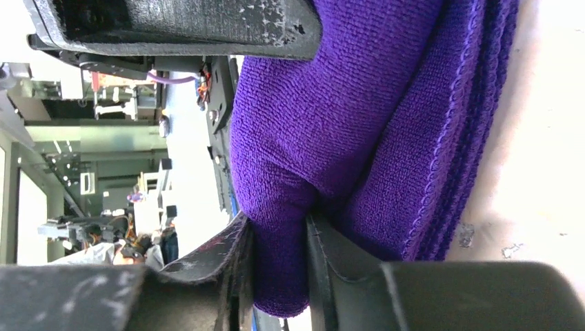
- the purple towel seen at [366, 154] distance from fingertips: 2 inches
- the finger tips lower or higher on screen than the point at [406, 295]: higher
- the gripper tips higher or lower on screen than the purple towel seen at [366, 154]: lower
